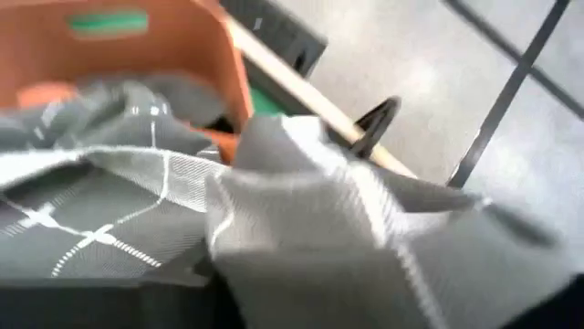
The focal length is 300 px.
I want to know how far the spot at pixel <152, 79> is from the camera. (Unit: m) Roughly 0.26 metres.
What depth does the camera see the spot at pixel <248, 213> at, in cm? Roughly 7 centimetres.
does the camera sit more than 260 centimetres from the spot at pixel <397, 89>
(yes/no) No.
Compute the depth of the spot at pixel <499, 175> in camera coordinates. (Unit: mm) Roughly 1389 millimetres.
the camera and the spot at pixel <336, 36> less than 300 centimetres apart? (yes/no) Yes.
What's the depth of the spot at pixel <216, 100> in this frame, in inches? Roughly 10 inches.
